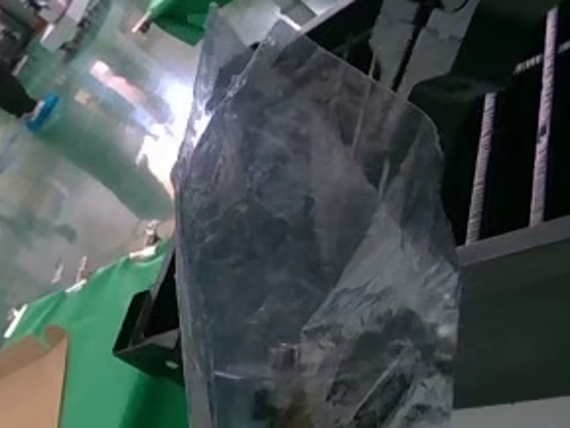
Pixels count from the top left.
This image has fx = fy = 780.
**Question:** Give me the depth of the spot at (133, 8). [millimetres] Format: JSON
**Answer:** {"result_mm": 5622}

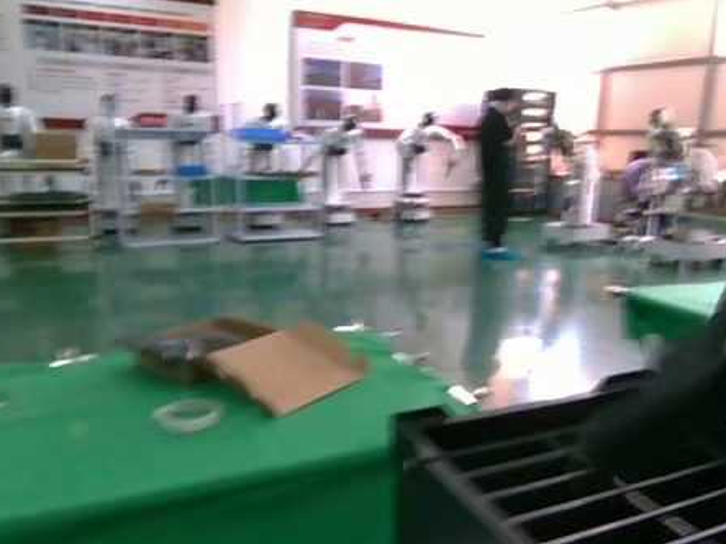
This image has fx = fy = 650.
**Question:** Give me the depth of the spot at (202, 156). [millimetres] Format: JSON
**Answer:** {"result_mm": 6873}

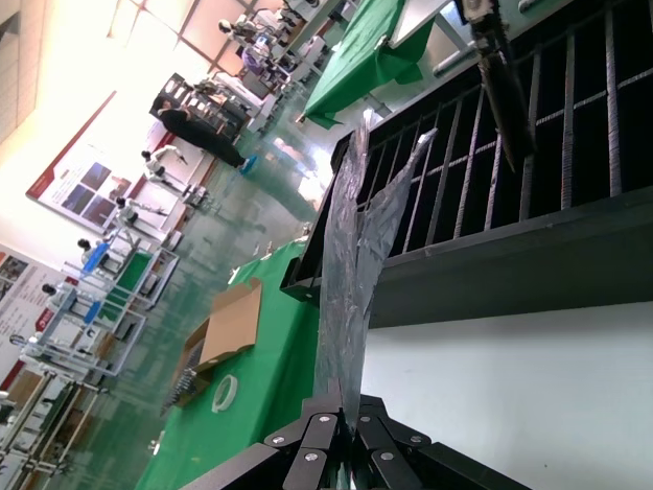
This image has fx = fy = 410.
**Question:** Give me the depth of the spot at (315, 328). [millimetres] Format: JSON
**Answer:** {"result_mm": 979}

